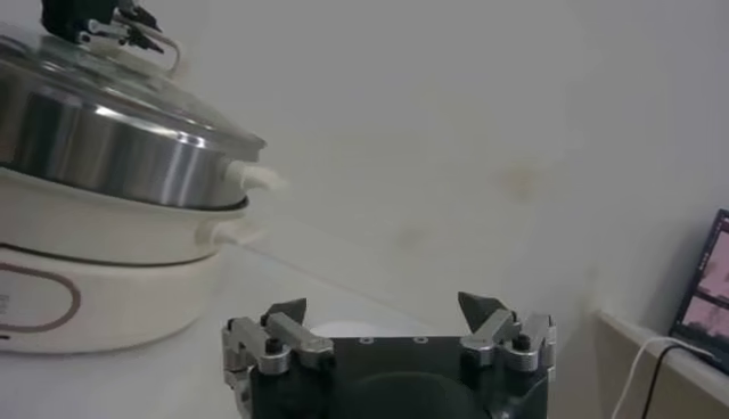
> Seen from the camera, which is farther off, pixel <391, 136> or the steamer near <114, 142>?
pixel <391, 136>
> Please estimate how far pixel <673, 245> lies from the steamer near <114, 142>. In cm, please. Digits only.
89.6
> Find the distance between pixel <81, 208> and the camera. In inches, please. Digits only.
10.8
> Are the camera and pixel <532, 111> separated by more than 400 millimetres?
yep
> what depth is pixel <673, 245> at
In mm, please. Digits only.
712
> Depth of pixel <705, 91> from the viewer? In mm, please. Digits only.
673
